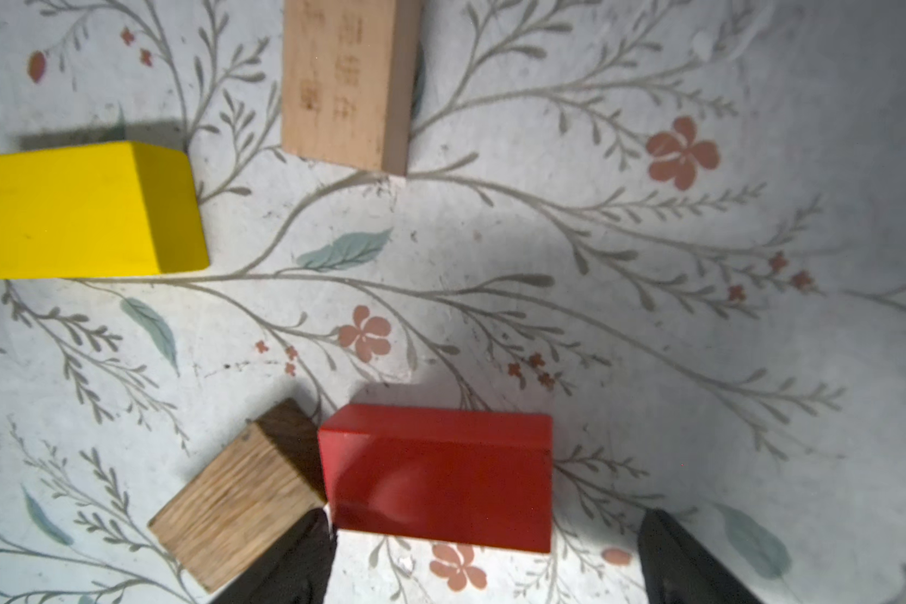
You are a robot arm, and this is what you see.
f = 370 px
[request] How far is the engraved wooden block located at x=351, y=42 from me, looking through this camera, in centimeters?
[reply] About 7.4 centimeters.
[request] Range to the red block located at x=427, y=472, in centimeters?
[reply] It's about 9.1 centimeters away.
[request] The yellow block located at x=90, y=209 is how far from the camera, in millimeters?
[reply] Somewhere near 91 millimeters.
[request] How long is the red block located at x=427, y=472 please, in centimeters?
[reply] It comes to about 5.9 centimeters.
